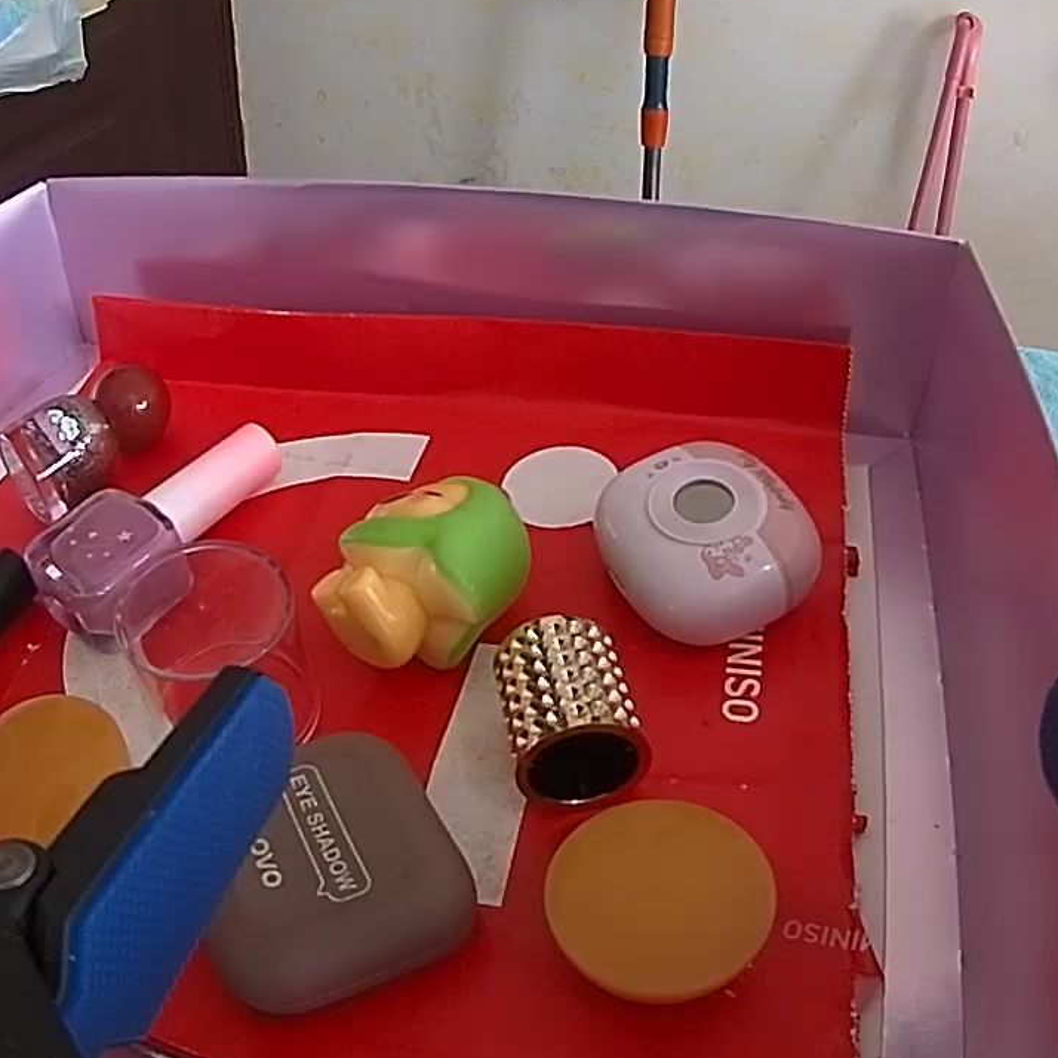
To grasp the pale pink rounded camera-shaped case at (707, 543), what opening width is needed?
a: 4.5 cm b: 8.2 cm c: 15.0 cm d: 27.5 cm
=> a
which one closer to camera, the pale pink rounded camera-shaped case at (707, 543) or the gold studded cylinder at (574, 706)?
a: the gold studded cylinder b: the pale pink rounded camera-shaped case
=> a
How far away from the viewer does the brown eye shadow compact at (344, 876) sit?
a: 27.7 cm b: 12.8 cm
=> b
